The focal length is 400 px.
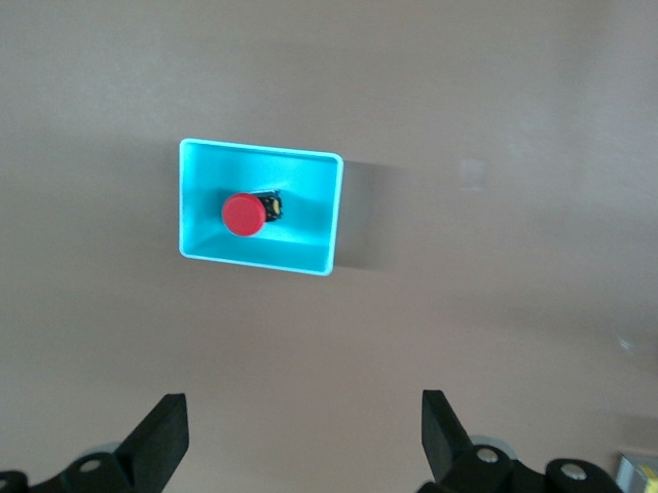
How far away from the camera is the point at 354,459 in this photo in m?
0.49

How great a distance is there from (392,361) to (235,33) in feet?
1.24

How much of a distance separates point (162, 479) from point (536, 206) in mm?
387

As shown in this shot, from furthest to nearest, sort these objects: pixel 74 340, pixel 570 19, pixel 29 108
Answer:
pixel 74 340, pixel 29 108, pixel 570 19

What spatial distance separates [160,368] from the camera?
0.49 m

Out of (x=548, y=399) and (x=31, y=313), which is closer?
(x=548, y=399)

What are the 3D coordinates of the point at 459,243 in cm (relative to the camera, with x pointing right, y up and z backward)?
(13.1, 0.7, -41.1)

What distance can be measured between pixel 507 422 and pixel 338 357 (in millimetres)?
209

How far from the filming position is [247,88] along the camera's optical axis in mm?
394

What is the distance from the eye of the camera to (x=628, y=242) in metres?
0.39

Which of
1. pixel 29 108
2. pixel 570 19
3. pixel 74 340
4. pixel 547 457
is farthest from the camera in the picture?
pixel 74 340

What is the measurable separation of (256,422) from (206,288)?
0.18 meters

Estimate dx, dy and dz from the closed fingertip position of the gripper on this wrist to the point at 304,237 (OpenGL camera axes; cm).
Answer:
(-1.9, 7.6, -26.2)

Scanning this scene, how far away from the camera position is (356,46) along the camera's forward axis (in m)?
0.37

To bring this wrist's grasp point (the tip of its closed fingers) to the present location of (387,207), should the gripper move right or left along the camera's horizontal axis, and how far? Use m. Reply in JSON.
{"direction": "right", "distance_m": 0.067}

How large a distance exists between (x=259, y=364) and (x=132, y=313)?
16.4cm

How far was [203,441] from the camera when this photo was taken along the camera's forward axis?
1.672 feet

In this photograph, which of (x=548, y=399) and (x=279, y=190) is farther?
(x=548, y=399)

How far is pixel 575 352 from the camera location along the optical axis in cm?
42.7

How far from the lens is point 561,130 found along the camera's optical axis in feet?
1.22

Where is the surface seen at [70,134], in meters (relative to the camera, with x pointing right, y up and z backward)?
(-0.282, 0.126, -0.426)

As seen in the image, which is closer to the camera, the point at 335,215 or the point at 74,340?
the point at 335,215

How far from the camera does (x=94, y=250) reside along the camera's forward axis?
0.46 m

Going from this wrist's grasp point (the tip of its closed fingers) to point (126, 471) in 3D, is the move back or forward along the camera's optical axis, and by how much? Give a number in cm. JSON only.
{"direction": "back", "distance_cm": 5.7}

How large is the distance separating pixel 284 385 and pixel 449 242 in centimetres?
25.5

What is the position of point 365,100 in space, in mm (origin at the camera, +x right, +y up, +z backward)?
(32, 146, -385)

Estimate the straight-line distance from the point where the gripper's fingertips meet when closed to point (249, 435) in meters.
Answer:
0.39
